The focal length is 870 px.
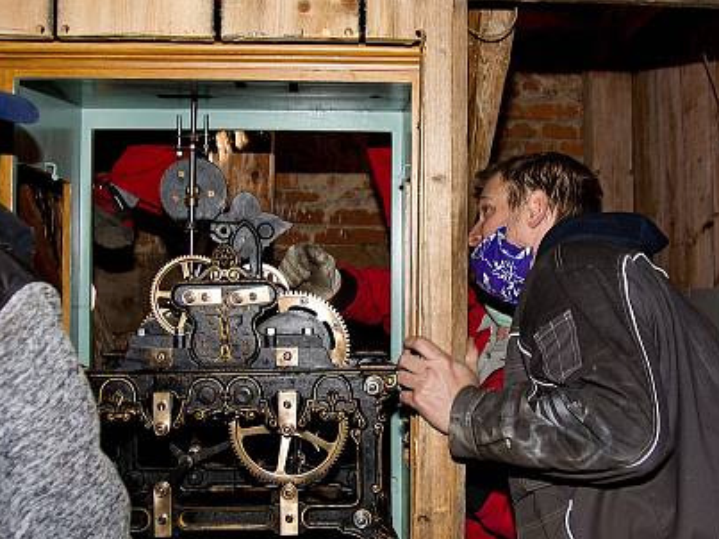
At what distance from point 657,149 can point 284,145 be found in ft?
6.14

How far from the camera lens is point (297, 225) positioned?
14.2 ft

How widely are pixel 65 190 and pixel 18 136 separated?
271 mm

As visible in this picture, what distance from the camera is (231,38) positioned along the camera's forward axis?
183cm

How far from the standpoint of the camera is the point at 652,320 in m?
1.65

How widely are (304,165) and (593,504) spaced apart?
290 centimetres

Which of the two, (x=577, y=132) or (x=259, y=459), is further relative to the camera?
(x=577, y=132)

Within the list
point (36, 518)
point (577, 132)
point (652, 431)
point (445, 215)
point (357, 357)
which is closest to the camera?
point (36, 518)

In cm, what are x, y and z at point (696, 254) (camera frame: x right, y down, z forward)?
(157, -7, 394)

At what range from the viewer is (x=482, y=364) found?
241cm

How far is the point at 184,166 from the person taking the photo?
212 centimetres

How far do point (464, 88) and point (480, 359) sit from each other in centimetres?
87

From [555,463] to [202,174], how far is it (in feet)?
3.55

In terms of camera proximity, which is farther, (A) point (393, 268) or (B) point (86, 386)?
(A) point (393, 268)

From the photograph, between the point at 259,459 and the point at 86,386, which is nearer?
the point at 86,386

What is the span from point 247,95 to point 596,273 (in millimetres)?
976

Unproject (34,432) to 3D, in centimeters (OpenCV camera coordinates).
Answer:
(-42, 21, 118)

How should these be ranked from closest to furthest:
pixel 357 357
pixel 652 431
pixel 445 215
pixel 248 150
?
pixel 652 431 < pixel 445 215 < pixel 357 357 < pixel 248 150

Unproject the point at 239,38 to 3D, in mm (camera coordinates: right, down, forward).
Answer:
(-249, -485, 1830)

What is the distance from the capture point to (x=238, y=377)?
189 cm

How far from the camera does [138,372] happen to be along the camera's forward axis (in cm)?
189

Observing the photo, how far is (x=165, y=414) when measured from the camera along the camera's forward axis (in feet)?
6.16

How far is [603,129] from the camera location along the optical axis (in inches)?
182
